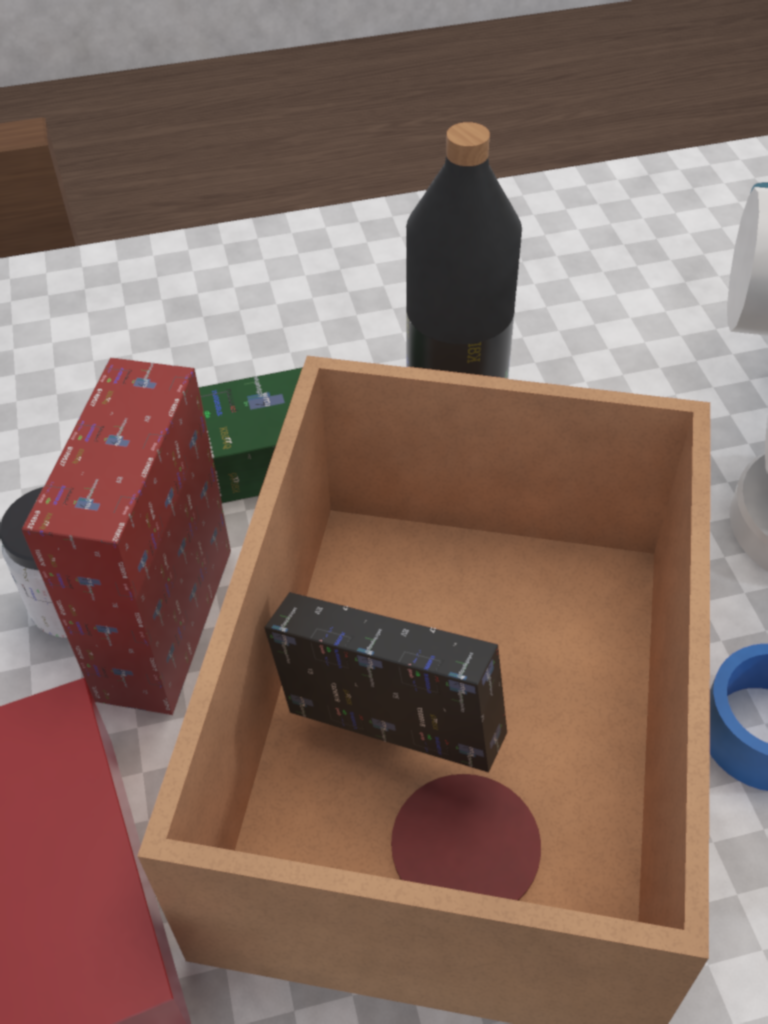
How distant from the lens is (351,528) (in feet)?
3.15

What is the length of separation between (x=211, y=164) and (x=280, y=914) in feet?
6.96

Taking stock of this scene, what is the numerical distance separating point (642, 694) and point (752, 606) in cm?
13.0

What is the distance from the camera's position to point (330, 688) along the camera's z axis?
0.76 meters

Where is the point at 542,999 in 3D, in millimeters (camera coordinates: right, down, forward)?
(93, 286, 659)

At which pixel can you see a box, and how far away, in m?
(390, 679), 0.723 m

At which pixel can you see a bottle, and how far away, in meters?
[462, 264], 0.820 meters

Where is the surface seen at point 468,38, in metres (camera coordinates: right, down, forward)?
(0.212, -1.186, 2.815)

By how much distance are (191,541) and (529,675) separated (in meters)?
0.28

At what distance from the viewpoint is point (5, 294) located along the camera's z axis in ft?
3.84

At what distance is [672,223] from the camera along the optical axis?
1.23 metres

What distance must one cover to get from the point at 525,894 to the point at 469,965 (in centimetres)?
12.6

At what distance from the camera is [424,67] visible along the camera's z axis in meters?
2.73

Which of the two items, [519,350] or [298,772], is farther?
[519,350]

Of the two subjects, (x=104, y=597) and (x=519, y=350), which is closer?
(x=104, y=597)

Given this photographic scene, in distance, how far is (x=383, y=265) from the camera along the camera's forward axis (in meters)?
1.19

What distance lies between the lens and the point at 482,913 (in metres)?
0.58

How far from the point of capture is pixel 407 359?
938 millimetres
